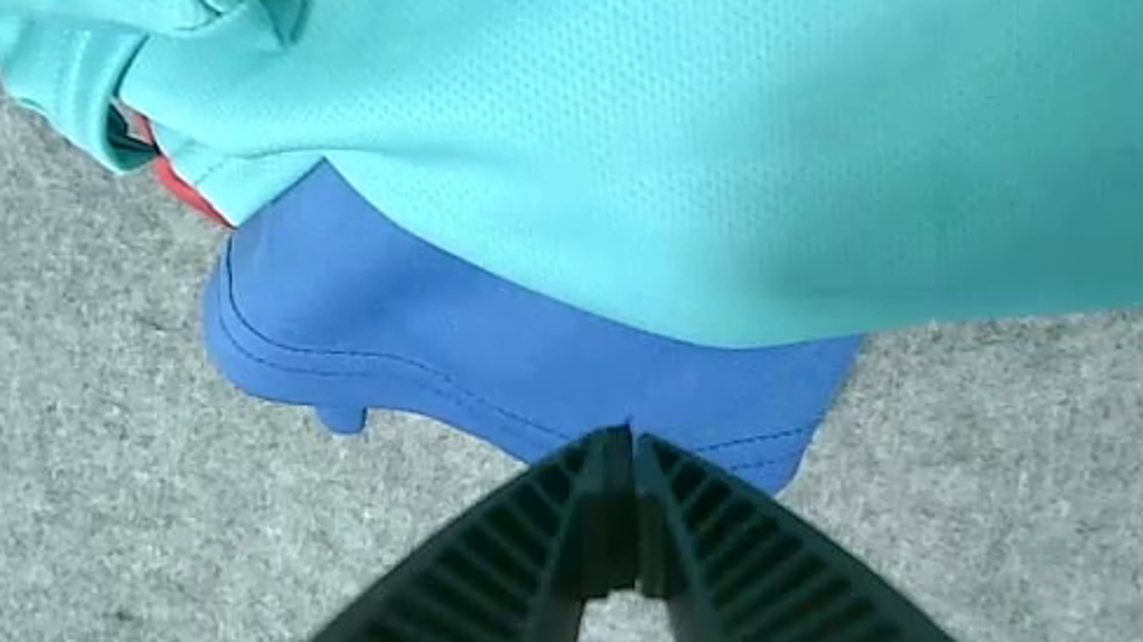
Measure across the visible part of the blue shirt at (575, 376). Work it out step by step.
Actual span ~ 13.0 cm
Edge pixels: (218, 263), (803, 448)
Apparent span = sqrt((803 - 218)**2 + (448 - 263)**2) = 614 px
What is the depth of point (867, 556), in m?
0.239
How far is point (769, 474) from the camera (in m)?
0.212
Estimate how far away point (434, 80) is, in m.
0.153
